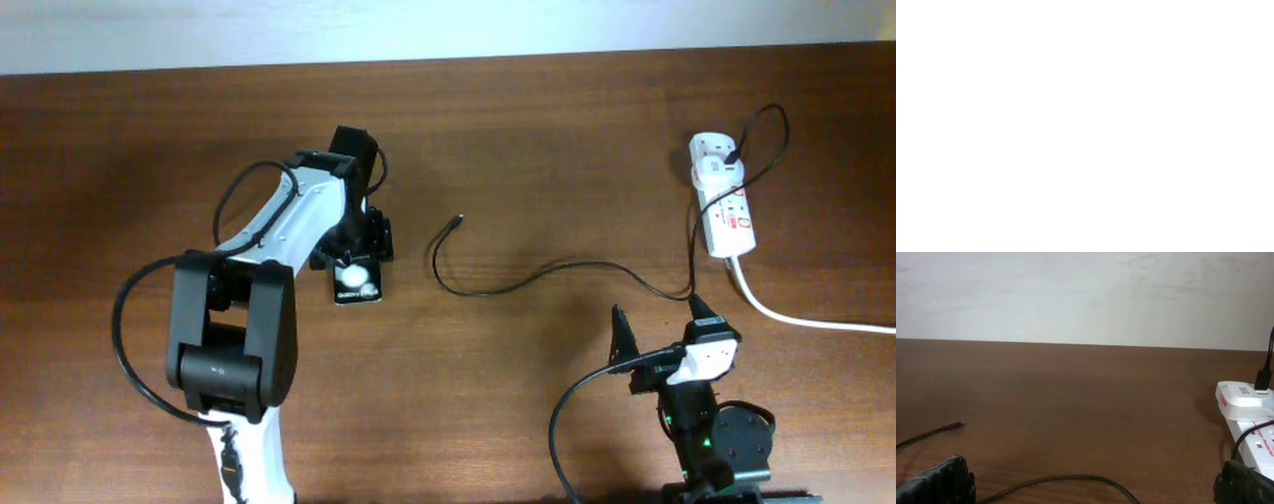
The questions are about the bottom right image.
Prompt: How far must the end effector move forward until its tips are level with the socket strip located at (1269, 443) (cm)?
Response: 17 cm more.

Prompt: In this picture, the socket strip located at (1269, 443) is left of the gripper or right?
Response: Confirmed: right.

